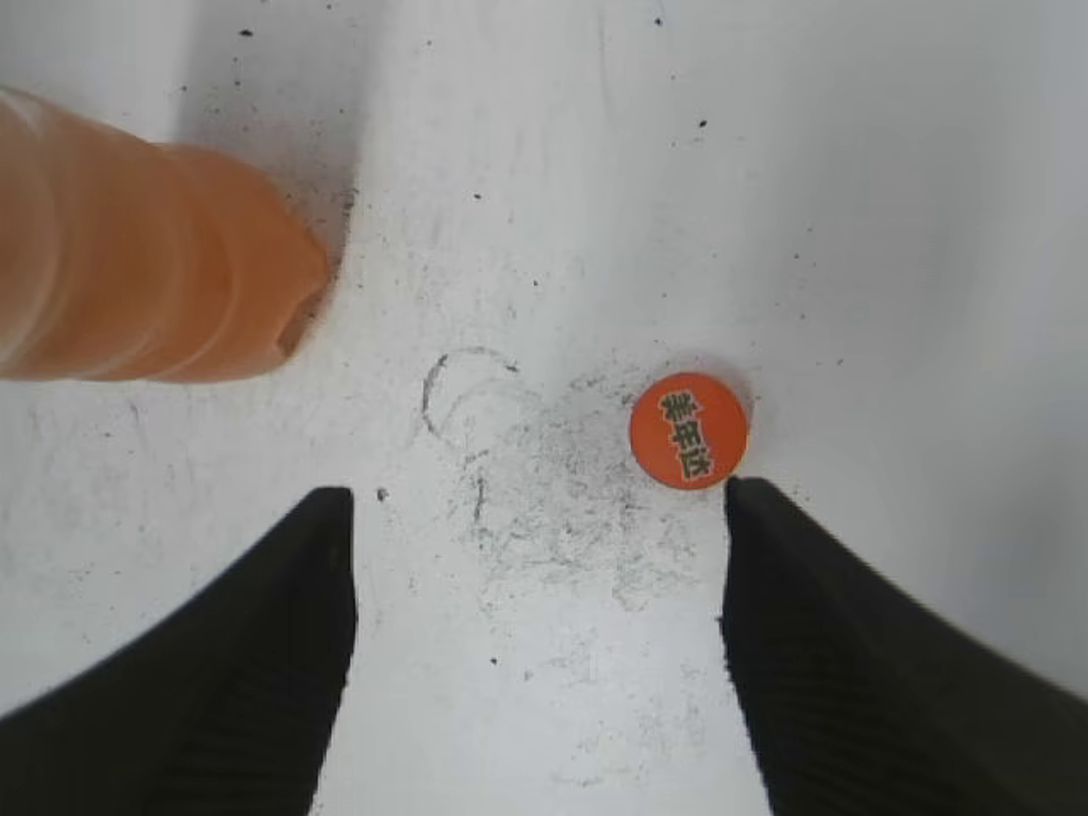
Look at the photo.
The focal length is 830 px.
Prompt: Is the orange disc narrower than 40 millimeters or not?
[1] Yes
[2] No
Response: [1]

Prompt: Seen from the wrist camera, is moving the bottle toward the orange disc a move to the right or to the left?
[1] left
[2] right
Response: [2]

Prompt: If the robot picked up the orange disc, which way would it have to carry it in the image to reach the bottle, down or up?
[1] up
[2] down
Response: [1]

